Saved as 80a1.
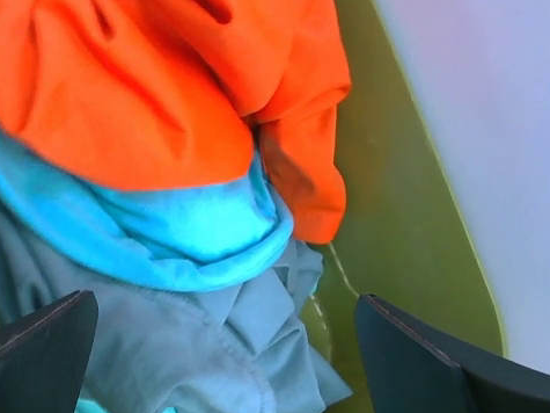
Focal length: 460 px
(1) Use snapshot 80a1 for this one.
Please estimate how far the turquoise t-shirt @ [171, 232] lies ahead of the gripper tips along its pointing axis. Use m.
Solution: about 0.076 meters
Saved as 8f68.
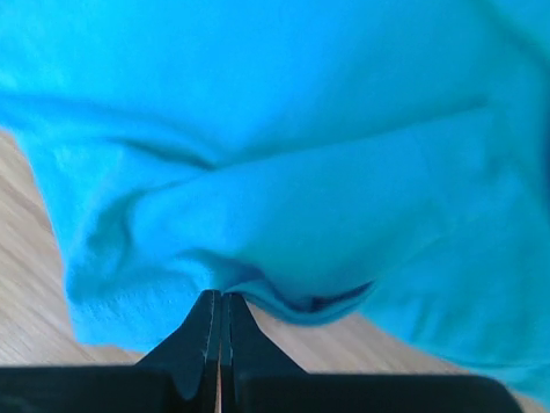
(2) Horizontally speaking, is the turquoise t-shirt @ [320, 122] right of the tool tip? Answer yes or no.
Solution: yes
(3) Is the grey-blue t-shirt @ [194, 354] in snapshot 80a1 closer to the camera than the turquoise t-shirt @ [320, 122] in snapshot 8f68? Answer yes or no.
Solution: no
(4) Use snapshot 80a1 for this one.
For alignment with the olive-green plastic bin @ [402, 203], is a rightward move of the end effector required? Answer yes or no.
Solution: yes
